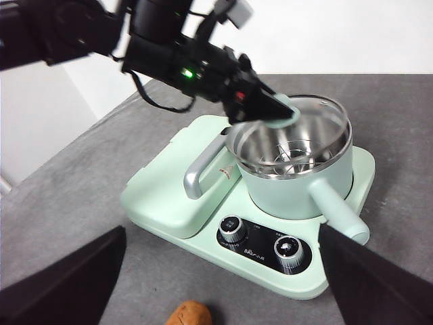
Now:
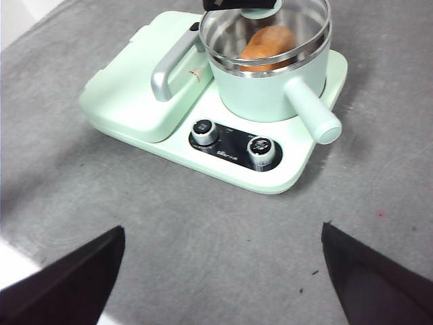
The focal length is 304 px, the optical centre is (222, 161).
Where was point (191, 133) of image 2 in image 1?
[219, 230]
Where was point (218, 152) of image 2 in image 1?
[245, 251]
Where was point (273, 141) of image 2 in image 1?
[301, 242]
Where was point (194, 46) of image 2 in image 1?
[225, 147]
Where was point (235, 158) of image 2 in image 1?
[262, 258]
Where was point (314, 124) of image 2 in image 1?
[341, 227]
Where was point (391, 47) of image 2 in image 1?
[421, 140]
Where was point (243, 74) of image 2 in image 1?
[269, 176]
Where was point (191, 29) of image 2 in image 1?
[221, 133]
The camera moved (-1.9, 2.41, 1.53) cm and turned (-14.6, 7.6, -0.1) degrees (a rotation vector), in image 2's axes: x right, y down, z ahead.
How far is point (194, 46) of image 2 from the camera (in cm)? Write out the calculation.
Same point in image 1: (225, 147)
Lens distortion: small
With the camera's turn undone = (225, 147) rotated by (14.6, -7.6, 0.1) degrees = (184, 66)
Parallax in y = 66 - 46 = 20 px
Pixels from centre = 66 - 161 = -95 px
Depth = (focal length × move down - pixels from centre × move ahead) / parallax = (304 × 2.41 - (-95) × 1.53) / 20 = (732.64 - (-145.35)) / 20 = 877.99 / 20 = 43.9 cm
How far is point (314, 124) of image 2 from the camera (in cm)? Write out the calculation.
Same point in image 1: (341, 227)
Lens distortion: small
With the camera's turn undone = (341, 227) rotated by (14.6, -7.6, 0.1) degrees = (294, 148)
Parallax in y = 148 - 124 = 24 px
Pixels from centre = 148 - 161 = -13 px
Depth = (focal length × move down - pixels from centre × move ahead) / parallax = (304 × 2.41 - (-13) × 1.53) / 24 = (732.64 - (-19.89)) / 24 = 752.53 / 24 = 31.4 cm
